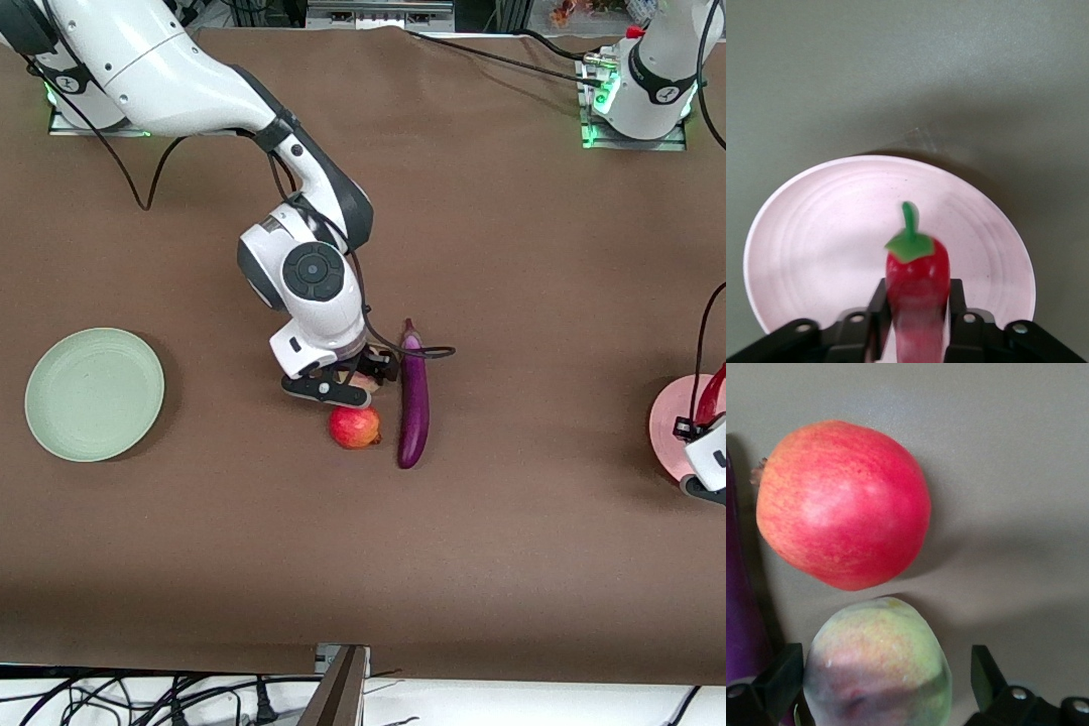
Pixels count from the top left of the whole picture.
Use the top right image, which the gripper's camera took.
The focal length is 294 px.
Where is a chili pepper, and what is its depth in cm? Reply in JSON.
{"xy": [915, 280], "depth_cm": 13.2}
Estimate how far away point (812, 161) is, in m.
0.198
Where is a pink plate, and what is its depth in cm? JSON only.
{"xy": [816, 235], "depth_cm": 20.9}
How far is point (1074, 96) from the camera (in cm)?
17.1
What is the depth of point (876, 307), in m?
0.128
